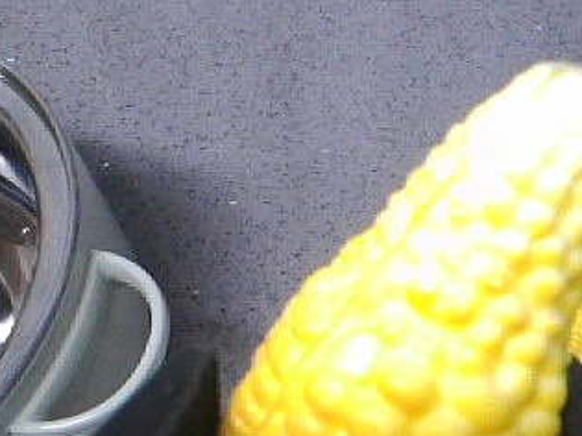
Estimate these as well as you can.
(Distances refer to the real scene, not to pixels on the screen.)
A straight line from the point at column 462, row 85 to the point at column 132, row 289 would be 26.2 cm long.
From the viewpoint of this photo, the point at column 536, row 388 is 9.8 cm away.
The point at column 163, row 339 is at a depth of 33.8 cm.
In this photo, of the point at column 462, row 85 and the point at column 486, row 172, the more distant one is the point at column 462, row 85.
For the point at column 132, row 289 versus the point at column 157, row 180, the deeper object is the point at column 157, row 180.
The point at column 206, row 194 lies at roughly 51.2 cm from the camera.
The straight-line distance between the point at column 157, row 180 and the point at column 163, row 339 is 19.7 cm.
